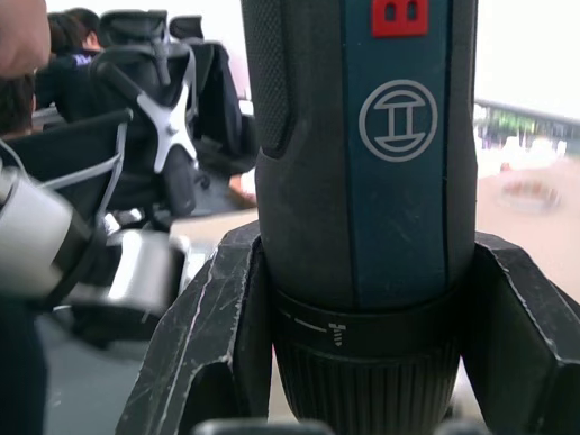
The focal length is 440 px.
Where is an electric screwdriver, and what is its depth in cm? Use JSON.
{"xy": [361, 6], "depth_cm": 5.7}
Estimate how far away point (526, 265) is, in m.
0.072
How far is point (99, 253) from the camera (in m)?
0.279
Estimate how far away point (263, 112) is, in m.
0.065
